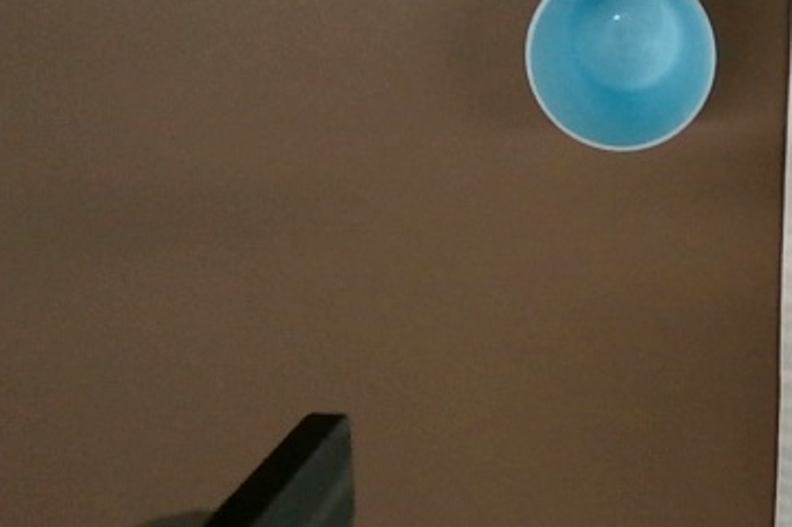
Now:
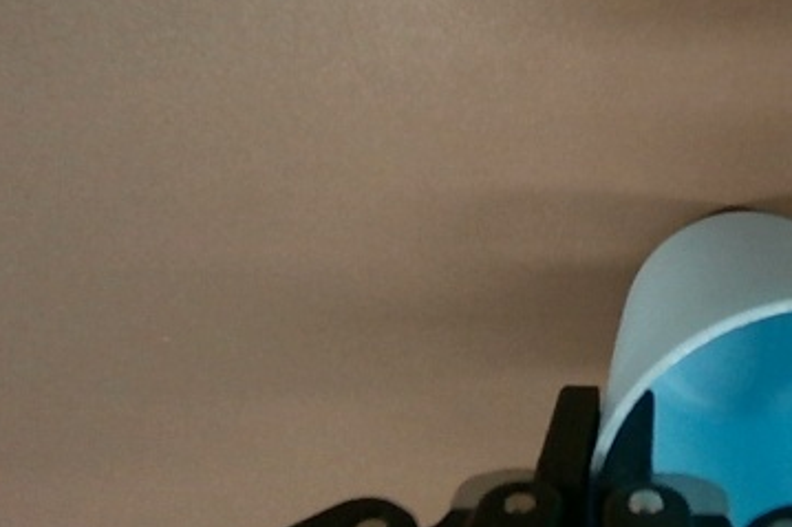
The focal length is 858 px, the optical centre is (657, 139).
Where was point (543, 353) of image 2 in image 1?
[508, 47]
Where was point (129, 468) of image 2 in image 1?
[291, 120]
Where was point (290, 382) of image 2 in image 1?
[377, 68]
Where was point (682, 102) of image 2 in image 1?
out of view
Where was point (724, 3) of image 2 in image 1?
out of view
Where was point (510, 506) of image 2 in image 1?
on the gripper
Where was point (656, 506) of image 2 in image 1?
on the gripper
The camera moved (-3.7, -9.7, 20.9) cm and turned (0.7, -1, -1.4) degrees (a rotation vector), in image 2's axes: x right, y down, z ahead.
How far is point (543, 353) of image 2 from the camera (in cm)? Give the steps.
In image 1: (508, 47)
Lens distortion: small
With the camera's turn undone = (508, 47) rotated by (-0.7, 1, 1.4) degrees = (526, 54)
Parallax in y = 54 - 353 = -299 px
Pixels from centre = 54 - 139 = -85 px
Depth = (focal length * move down - pixels from centre * move ahead) / parallax = (858 * (-9.7) - (-85) * 20.9) / (-299) = (-8322.6 - (-1776.5)) / (-299) = -6546.1 / (-299) = 21.9 cm
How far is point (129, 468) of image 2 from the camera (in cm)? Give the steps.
In image 1: (291, 120)
Lens distortion: small
With the camera's turn undone = (291, 120) rotated by (-0.7, 1, 1.4) degrees = (309, 122)
Parallax in y = 122 - 468 = -346 px
Pixels from centre = 122 - 139 = -17 px
Depth = (focal length * move down - pixels from centre * move ahead) / parallax = (858 * (-9.7) - (-17) * 20.9) / (-346) = (-8322.6 - (-355.3)) / (-346) = -7967.3 / (-346) = 23.0 cm
